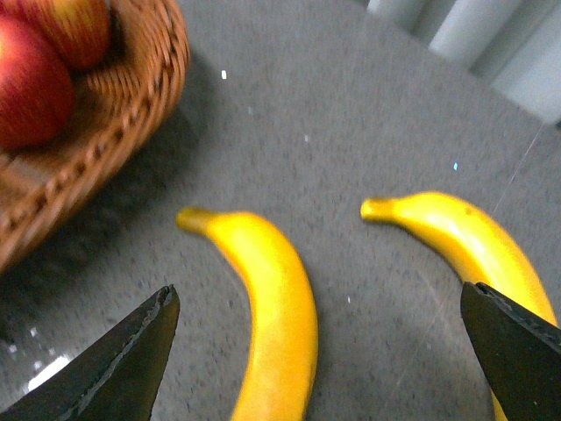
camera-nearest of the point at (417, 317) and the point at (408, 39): The point at (417, 317).
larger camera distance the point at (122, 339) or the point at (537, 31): The point at (537, 31).
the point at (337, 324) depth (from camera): 22 centimetres.
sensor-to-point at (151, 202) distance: 24 centimetres.
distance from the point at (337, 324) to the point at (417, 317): 5 centimetres.
